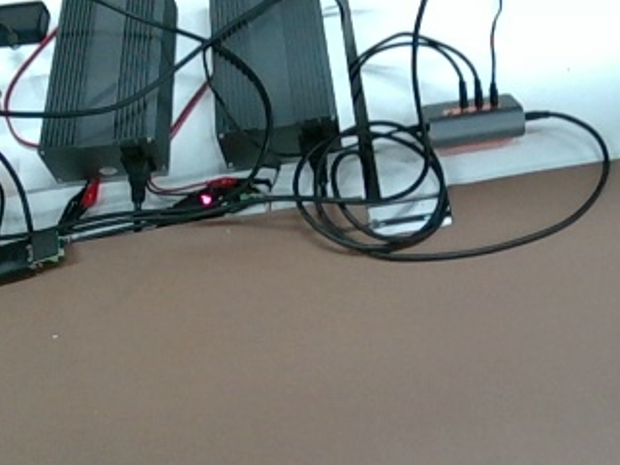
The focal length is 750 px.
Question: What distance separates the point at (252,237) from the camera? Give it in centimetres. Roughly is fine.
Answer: 73 cm from the camera.

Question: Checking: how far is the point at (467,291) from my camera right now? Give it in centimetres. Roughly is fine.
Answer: 67 cm.

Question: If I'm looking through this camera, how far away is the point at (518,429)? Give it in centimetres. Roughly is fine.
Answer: Depth: 60 cm.

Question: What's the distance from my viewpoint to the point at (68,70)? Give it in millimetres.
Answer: Looks like 811 mm.

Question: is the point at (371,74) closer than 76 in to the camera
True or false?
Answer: true

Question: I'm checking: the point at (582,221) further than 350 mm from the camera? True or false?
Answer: true

